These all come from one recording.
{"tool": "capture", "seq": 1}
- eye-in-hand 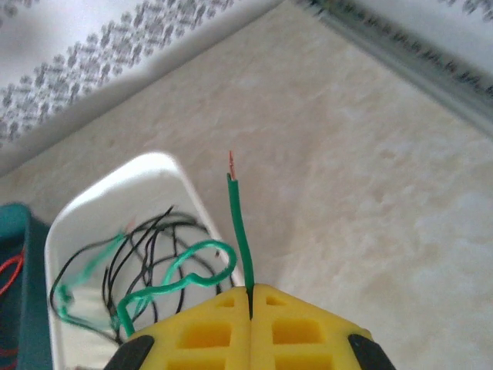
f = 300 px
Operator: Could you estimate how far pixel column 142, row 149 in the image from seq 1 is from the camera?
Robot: Approx. 435mm
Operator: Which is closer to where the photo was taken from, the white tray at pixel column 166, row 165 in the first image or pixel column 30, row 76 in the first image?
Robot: The white tray at pixel column 166, row 165 in the first image
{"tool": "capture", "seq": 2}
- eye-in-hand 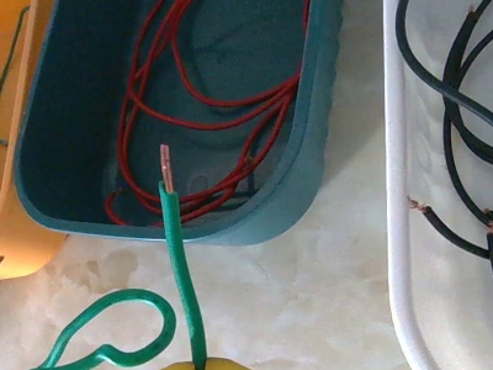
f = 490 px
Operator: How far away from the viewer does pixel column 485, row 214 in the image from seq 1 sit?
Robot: Approx. 249mm
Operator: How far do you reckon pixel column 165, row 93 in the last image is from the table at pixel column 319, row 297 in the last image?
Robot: Approx. 158mm
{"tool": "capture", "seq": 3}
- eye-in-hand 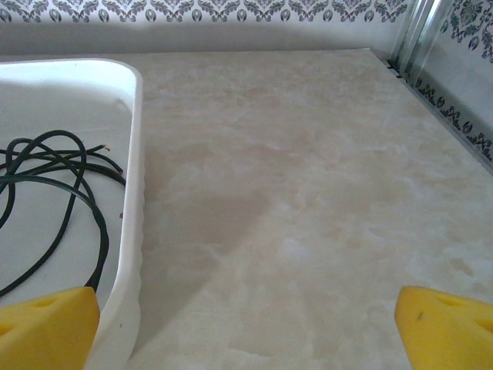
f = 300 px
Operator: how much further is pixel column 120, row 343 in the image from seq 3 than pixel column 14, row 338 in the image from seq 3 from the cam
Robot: Approx. 68mm
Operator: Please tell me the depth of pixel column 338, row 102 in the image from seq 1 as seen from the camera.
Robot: Approx. 361mm
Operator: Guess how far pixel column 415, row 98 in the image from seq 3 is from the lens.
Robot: Approx. 346mm
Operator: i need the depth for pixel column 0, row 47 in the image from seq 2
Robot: Approx. 396mm
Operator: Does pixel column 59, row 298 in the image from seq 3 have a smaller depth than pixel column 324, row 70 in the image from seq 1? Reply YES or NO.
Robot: YES
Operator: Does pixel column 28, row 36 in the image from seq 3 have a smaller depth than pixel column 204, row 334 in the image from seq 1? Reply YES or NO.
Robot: NO
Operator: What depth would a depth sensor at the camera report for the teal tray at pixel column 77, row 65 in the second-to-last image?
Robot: Approx. 278mm
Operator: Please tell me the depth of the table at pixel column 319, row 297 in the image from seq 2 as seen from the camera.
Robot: Approx. 226mm
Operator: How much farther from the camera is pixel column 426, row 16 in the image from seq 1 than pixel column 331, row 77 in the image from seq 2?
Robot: 137mm
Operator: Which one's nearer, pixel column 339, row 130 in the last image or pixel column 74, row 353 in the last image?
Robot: Pixel column 74, row 353 in the last image
